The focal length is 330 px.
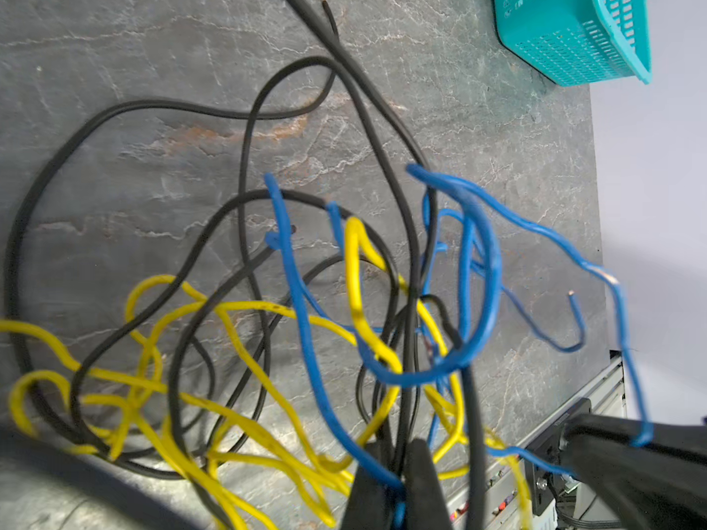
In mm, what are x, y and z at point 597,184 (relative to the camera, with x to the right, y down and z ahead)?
(445, -137, 570)

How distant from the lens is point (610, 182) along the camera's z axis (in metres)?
0.582

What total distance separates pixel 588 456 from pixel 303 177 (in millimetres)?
187

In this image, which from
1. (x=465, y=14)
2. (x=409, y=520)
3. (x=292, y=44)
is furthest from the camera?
(x=465, y=14)

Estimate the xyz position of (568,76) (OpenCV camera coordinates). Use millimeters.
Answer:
(292, -239, 431)

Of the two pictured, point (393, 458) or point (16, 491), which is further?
point (16, 491)

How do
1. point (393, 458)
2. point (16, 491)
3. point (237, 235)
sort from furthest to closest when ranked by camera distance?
point (237, 235) > point (16, 491) > point (393, 458)

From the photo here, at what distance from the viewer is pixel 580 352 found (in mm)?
468

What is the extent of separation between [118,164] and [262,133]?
0.229ft

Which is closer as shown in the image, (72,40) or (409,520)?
(409,520)

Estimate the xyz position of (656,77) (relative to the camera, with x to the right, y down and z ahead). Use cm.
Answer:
(52.7, -30.5, 53.6)

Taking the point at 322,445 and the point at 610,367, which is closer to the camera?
the point at 322,445

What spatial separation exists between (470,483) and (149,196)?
16.5 cm

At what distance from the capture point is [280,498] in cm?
18.7

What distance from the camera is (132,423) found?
15.0cm

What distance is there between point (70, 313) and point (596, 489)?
0.686ft

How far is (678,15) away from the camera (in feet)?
1.694

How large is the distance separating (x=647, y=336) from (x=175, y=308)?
2.442 ft

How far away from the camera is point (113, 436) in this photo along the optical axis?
146 mm

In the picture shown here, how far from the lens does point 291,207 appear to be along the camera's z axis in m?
0.203

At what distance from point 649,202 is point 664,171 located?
51 millimetres

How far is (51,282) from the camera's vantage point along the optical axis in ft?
0.463

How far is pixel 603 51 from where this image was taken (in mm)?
348
